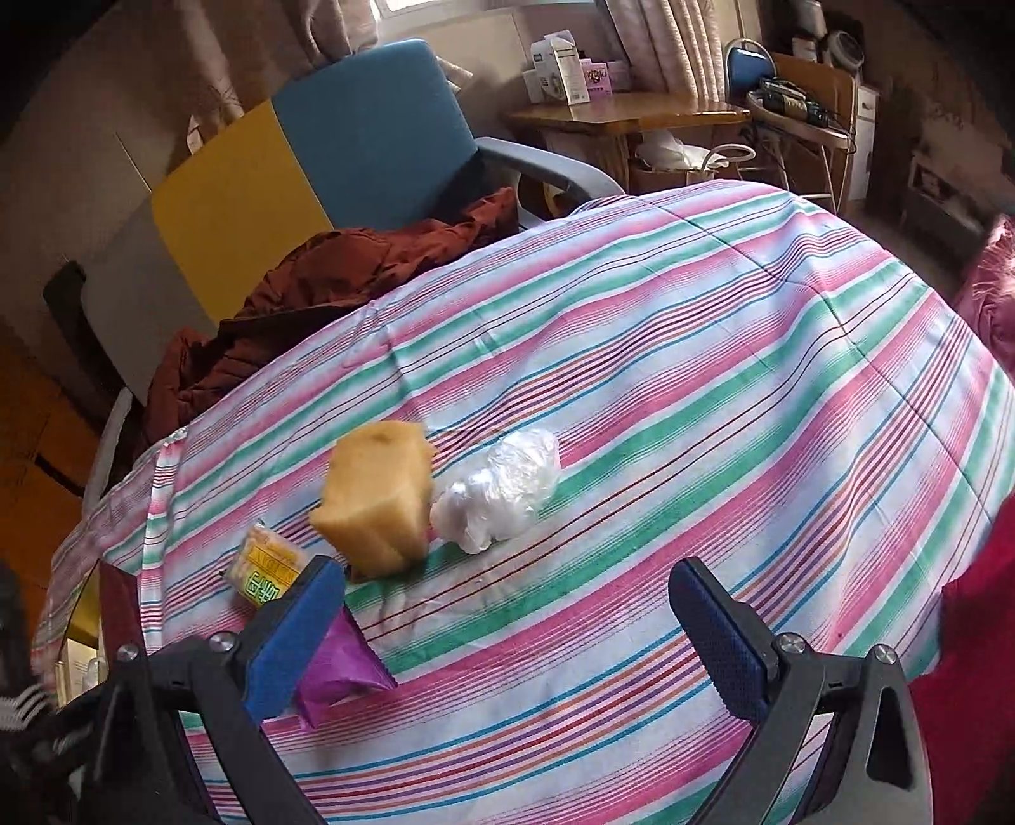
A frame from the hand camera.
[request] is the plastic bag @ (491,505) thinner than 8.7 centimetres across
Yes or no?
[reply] Yes
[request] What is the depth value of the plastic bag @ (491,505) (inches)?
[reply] Around 7.3 inches
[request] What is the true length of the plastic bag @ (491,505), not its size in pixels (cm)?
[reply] Around 7.4 centimetres
